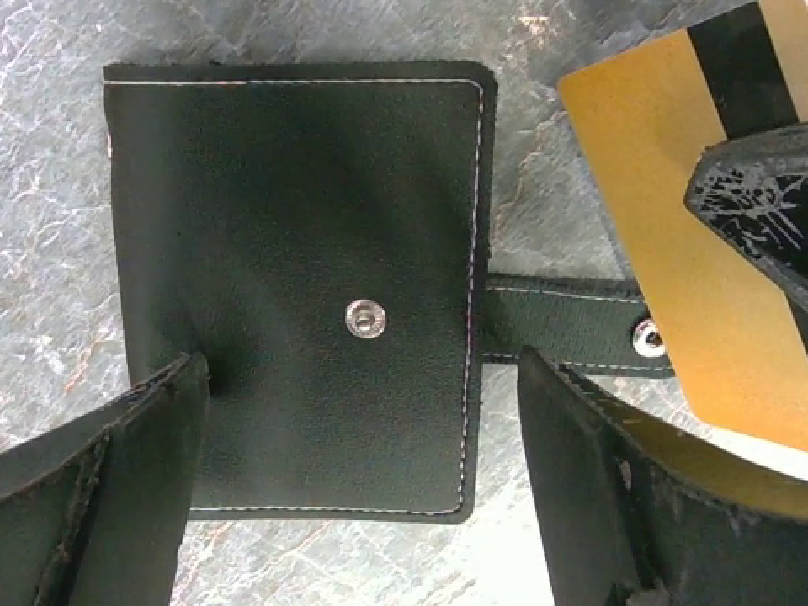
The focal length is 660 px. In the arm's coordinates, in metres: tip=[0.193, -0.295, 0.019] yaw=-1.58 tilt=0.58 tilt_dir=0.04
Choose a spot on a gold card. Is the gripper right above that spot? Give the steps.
Gold card: at (664, 216)
Going straight down, the gripper lands at: (361, 371)
Gap right in the picture ≈ 0.060 m
Gap up in the picture ≈ 0.038 m
Picture right, in the arm's axes = (cos(yaw), sin(yaw)) = (cos(-1.58), sin(-1.58)) = (-0.009, -1.000)
Picture up, in the arm's axes = (-sin(yaw), cos(yaw)) = (1.000, -0.009)
Move = gap right * picture right + gap up * picture up = 0.060 * (-0.009, -1.000) + 0.038 * (1.000, -0.009) = (0.037, -0.060) m
New position = tip + move = (0.193, -0.295) + (0.037, -0.060) = (0.230, -0.355) m
Length of the move = sqrt(0.037^2 + (-0.060)^2) = 0.070 m
Lined up (within 0.02 m)? 0.070 >= 0.02, so no
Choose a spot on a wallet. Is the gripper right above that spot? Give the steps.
Wallet: at (295, 216)
Going straight down, the gripper lands at: (361, 371)
Gap right in the picture ≈ -0.013 m
Gap up in the picture ≈ 0.036 m
Picture right, in the arm's axes = (cos(yaw), sin(yaw)) = (cos(-1.58), sin(-1.58)) = (-0.009, -1.000)
Picture up, in the arm's axes = (-sin(yaw), cos(yaw)) = (1.000, -0.009)
Move = gap right * picture right + gap up * picture up = -0.013 * (-0.009, -1.000) + 0.036 * (1.000, -0.009) = (0.036, 0.013) m
New position = tip + move = (0.193, -0.295) + (0.036, 0.013) = (0.229, -0.282) m
Length of the move = sqrt(0.036^2 + 0.013^2) = 0.038 m
Lined up (within 0.02 m)? 0.038 >= 0.02, so no
